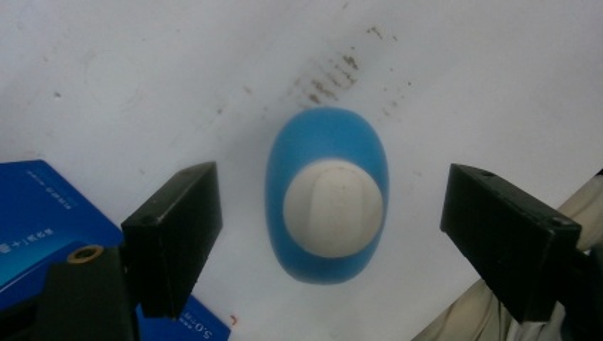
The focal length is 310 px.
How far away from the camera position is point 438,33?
0.881 feet

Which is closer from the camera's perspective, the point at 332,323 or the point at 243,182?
the point at 243,182

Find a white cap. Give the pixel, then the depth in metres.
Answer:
(329, 205), 0.094 metres

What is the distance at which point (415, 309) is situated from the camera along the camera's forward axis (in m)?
0.306

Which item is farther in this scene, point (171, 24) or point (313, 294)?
point (313, 294)

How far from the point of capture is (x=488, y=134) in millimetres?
281

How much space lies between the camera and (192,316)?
284 mm

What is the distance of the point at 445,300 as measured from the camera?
0.305 meters

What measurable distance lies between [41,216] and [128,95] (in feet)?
0.392

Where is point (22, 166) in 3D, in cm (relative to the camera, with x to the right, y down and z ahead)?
(-23.8, -0.3, 26.0)

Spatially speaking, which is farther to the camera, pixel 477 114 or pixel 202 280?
pixel 202 280

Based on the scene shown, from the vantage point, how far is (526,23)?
267mm

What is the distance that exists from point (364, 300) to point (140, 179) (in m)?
0.246

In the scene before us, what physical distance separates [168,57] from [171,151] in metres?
0.083

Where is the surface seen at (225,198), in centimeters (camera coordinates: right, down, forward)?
(-7.2, 2.6, 29.0)

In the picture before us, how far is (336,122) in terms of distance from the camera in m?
0.128

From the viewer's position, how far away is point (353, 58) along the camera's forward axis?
27.2 cm

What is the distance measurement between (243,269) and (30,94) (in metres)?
0.252
